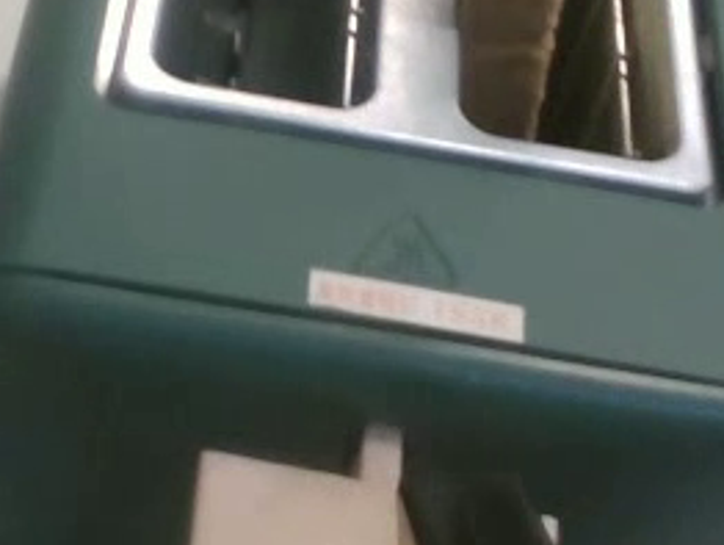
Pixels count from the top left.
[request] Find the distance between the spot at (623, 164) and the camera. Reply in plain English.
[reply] Measured from the camera, the spot at (623, 164) is 27.1 cm away.
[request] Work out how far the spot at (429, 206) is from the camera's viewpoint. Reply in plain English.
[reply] In this image, the depth of the spot at (429, 206) is roughly 25.7 cm.
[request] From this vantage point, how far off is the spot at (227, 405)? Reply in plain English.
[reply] The image puts the spot at (227, 405) at a depth of 24.2 cm.
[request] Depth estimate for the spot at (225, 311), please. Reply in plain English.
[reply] From the viewpoint of this photo, the spot at (225, 311) is 23.7 cm away.
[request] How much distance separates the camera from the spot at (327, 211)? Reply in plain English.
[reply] From the lens, the spot at (327, 211) is about 25.1 cm away.
